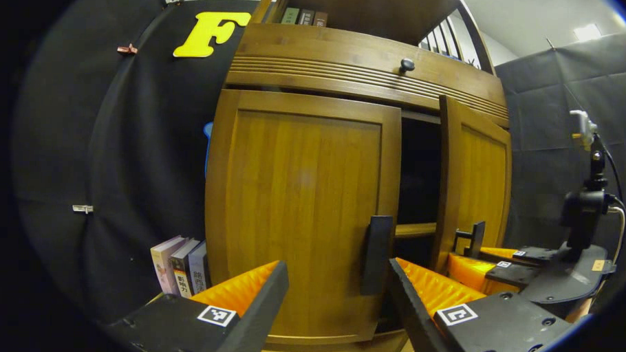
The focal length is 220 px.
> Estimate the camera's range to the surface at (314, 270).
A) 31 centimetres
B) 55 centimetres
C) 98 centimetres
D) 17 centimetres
A)
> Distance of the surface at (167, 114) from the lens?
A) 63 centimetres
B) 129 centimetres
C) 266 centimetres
A)
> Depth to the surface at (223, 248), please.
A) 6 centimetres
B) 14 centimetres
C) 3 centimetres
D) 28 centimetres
D)
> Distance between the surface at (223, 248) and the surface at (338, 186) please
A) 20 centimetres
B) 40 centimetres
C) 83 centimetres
A)
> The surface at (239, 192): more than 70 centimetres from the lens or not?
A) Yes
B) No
B)
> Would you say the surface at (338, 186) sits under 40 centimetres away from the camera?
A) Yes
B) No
A)
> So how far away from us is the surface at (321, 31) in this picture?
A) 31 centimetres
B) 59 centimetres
A)
